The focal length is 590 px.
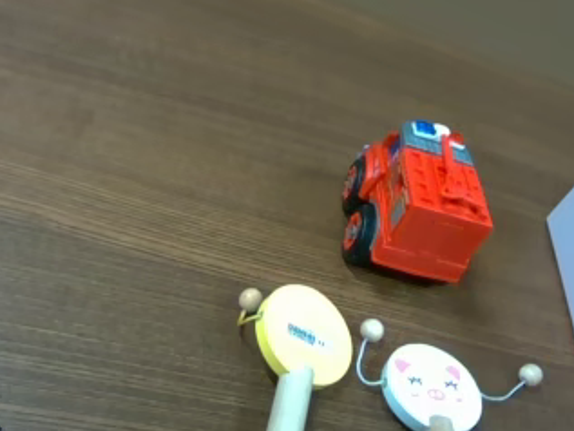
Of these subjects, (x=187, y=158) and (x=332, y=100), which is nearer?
(x=187, y=158)

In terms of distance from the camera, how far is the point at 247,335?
278 millimetres

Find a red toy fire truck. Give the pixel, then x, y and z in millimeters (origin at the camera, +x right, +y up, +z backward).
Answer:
(420, 205), at (64, 4, -282)

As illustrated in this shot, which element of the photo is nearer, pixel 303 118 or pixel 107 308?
pixel 107 308

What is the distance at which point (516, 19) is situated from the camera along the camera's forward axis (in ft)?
1.956

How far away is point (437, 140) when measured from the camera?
12.72 inches

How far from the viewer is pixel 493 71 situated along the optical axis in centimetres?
59.8

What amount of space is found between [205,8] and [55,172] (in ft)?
0.799

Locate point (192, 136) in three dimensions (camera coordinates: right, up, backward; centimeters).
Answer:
(-5.9, 4.9, -37.3)

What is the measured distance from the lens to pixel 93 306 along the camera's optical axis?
262 mm

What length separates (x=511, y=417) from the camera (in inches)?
11.53

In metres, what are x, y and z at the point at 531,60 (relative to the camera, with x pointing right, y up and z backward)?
(0.257, 0.162, -0.624)

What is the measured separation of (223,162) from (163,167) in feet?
0.126

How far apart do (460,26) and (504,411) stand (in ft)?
1.414

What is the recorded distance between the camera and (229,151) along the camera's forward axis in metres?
0.374

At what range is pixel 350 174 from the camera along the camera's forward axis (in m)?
0.363

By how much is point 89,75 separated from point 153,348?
206 millimetres

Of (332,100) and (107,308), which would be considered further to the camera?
(332,100)
